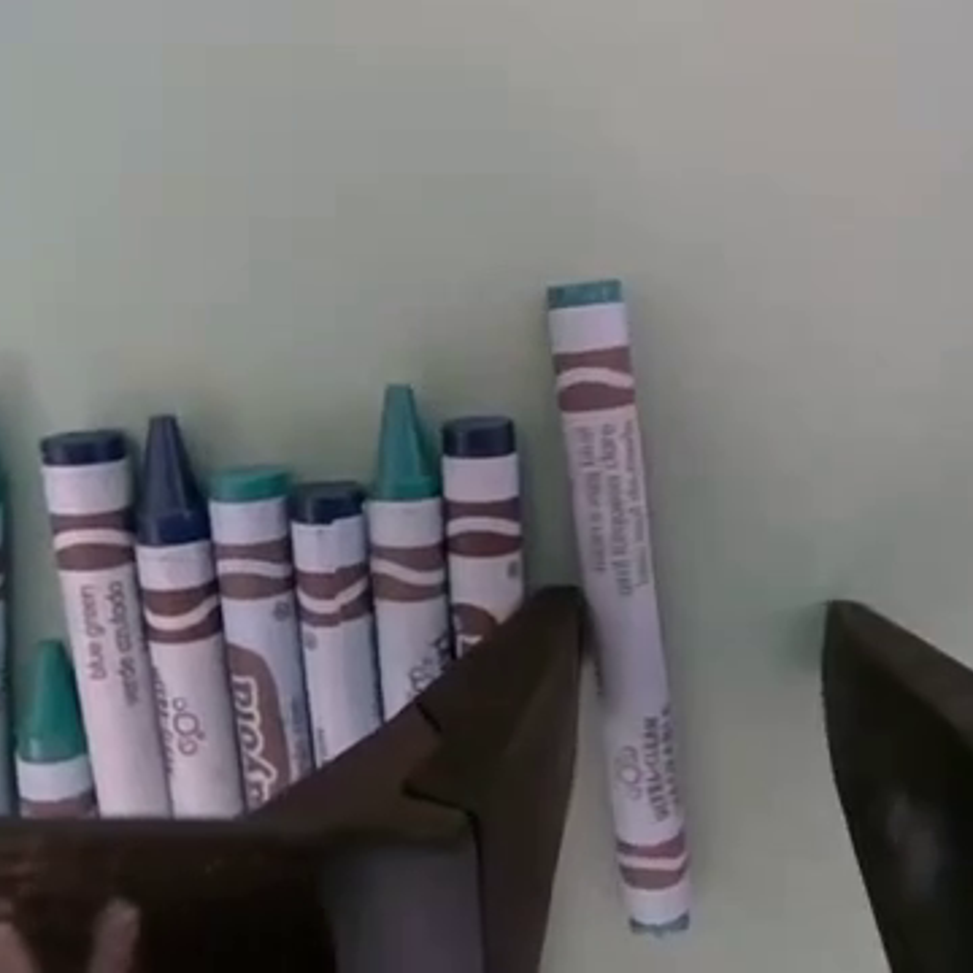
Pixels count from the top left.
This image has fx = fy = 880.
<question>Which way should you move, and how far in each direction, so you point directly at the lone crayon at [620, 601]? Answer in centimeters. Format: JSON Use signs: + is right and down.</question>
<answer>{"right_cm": -1.0, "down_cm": -0.8}</answer>
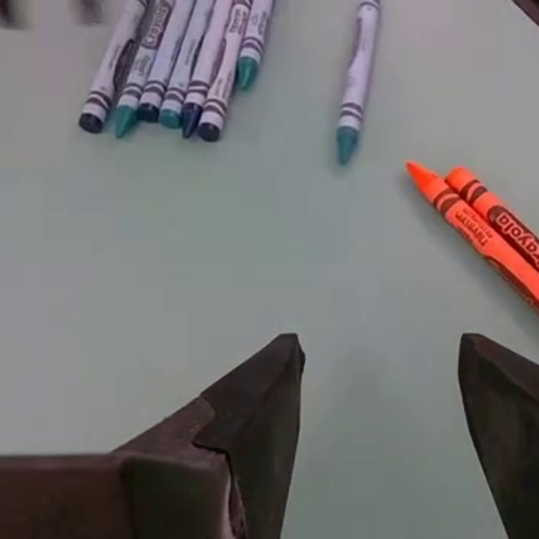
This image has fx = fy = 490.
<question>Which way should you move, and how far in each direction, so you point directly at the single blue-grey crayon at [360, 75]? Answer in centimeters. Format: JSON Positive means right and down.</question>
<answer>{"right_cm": 0.0, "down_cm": -6.5}</answer>
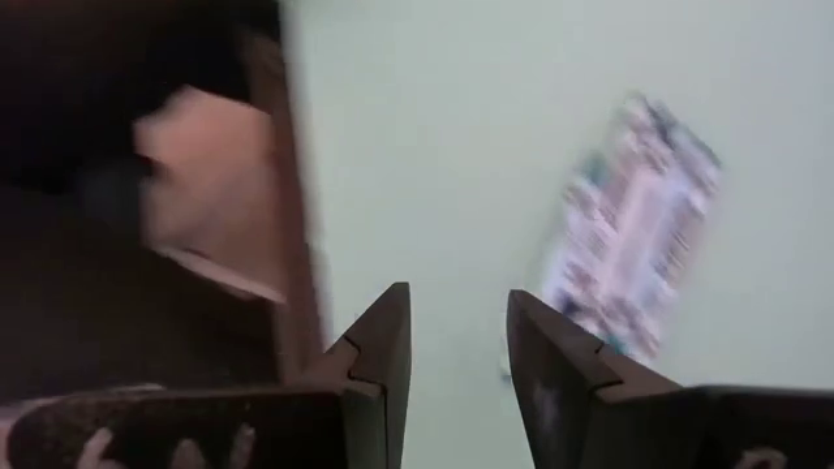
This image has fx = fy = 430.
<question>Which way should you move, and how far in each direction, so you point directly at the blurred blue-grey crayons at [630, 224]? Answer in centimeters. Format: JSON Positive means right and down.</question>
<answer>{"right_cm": 6.4, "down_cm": -0.6}</answer>
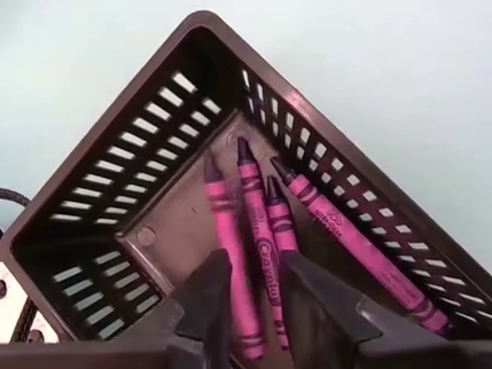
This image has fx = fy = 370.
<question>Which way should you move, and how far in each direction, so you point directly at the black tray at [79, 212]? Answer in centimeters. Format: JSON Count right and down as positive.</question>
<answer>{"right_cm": -6.1, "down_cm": -0.7}</answer>
